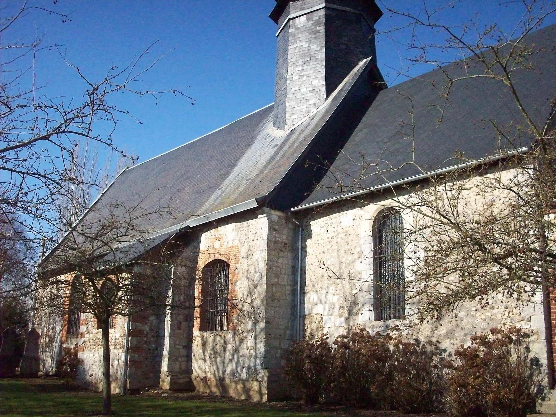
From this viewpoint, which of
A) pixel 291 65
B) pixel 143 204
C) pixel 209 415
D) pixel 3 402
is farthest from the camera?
pixel 143 204

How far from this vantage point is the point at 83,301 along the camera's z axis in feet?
28.4

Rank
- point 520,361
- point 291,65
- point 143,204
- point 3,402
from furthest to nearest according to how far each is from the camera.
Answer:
1. point 143,204
2. point 291,65
3. point 3,402
4. point 520,361

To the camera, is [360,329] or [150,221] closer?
[360,329]

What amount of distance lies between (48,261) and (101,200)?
41.3 ft

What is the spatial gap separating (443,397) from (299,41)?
30.2 feet

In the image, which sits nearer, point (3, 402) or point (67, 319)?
point (3, 402)

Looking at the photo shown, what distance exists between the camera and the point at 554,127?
7129 mm

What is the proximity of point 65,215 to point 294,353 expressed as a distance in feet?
15.3

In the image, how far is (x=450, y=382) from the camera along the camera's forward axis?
721 cm

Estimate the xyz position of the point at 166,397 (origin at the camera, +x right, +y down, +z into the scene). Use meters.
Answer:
(-2.16, 3.68, 10.42)

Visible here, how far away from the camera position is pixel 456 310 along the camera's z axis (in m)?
7.59

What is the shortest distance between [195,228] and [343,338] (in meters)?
4.58

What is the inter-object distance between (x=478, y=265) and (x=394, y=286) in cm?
128

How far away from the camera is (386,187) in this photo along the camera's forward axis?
8844mm

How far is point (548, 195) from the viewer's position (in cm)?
452

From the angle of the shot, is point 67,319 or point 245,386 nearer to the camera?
point 245,386

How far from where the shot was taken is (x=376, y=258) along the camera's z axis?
30.5ft

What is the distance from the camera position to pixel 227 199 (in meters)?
11.6

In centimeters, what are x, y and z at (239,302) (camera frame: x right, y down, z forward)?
(-74, 181, 1039)

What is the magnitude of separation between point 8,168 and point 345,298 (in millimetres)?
6168

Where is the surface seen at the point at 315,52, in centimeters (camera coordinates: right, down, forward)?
(92, -382, 1316)

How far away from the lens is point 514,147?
15.8 ft
